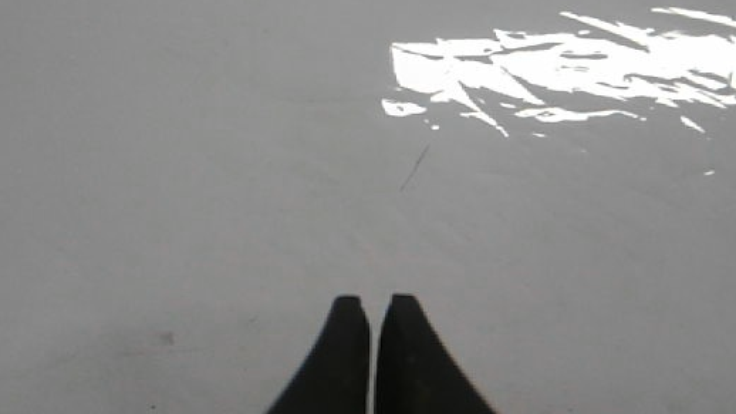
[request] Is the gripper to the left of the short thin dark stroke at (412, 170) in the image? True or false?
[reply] True.
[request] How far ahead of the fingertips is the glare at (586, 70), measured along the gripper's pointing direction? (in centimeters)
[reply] The glare at (586, 70) is 13 centimeters ahead.
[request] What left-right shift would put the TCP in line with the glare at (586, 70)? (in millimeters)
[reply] 71 millimeters right, approximately.
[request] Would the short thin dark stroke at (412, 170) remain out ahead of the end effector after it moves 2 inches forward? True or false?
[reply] True.
